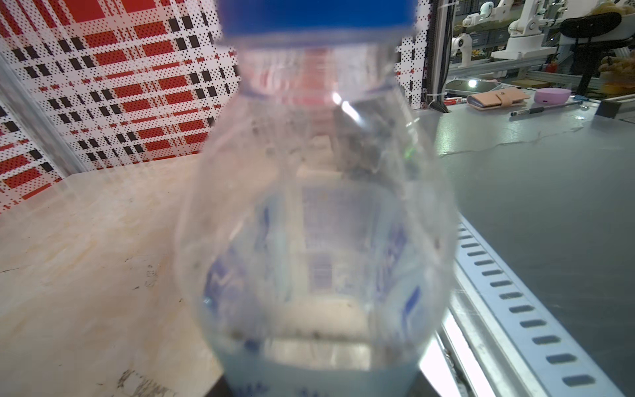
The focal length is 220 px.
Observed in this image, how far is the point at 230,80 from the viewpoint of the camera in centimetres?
55.7

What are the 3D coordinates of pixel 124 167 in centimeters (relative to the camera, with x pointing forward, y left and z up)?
(58.6, 51.7, 7.0)

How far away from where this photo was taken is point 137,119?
59.4 centimetres

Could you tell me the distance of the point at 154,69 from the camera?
535mm

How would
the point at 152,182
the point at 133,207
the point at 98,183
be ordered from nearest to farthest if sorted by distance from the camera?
the point at 133,207 → the point at 152,182 → the point at 98,183

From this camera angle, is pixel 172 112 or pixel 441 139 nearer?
pixel 441 139

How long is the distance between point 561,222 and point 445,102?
0.51m

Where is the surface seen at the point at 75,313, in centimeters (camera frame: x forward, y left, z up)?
(23.4, 25.8, -11.5)

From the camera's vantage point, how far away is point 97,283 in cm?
26.6

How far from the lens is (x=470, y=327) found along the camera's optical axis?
169 mm

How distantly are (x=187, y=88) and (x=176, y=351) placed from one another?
1.874ft

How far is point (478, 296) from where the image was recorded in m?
0.19

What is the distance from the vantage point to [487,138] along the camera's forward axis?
16.70 inches

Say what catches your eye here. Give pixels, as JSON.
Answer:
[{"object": "blue cap", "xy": [317, 17]}, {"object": "clear bottle", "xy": [317, 224]}]

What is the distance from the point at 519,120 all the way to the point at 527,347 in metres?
0.49

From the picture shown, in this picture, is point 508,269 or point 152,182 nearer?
point 508,269

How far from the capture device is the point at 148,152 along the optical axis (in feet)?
2.10

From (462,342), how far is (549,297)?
0.08 m
